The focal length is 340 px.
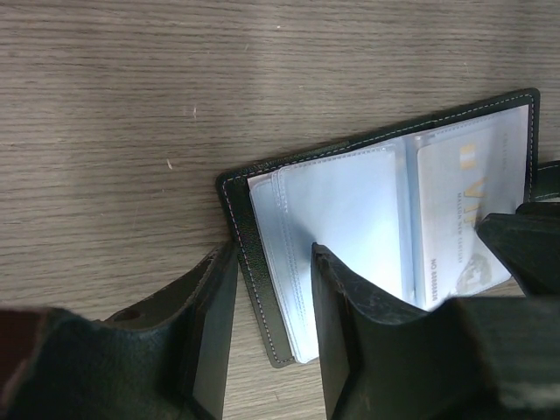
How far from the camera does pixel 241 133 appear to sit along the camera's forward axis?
0.138 meters

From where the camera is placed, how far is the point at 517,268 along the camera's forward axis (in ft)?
0.503

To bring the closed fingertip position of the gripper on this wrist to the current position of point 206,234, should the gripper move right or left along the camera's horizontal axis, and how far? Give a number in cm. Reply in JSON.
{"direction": "left", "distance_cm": 2.9}

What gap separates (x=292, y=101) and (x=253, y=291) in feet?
0.278

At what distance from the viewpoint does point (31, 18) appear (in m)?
0.110

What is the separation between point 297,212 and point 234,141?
0.131 ft

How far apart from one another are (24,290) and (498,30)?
22.9cm

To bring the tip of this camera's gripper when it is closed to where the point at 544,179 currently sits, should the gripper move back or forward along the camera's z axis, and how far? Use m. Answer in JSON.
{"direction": "forward", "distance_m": 0.030}

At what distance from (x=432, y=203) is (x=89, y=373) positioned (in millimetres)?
155

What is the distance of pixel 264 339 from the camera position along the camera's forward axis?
0.169m

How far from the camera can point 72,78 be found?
118 mm

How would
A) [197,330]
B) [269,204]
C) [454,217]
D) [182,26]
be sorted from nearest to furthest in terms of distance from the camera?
[197,330]
[182,26]
[269,204]
[454,217]

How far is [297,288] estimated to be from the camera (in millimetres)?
161

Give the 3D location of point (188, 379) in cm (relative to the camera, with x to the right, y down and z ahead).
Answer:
(-1.8, 3.3, 6.8)

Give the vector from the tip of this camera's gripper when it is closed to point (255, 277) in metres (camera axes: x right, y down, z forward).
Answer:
(-0.008, 0.011, 0.005)

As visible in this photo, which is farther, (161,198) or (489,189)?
(489,189)

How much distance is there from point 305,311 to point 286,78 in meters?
0.106

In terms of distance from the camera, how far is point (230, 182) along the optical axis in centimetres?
14.0

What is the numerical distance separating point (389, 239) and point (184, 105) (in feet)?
0.355

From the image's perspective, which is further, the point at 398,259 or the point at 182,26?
the point at 398,259

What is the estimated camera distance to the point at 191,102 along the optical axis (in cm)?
13.0

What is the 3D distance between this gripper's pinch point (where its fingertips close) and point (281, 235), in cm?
0.9

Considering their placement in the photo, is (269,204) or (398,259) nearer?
(269,204)

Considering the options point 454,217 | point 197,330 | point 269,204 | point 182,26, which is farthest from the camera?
point 454,217

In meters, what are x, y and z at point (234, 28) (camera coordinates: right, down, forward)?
(-0.017, -0.067, 0.125)

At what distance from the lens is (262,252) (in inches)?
5.95

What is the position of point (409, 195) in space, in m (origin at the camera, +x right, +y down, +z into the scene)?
(0.060, -0.008, 0.159)
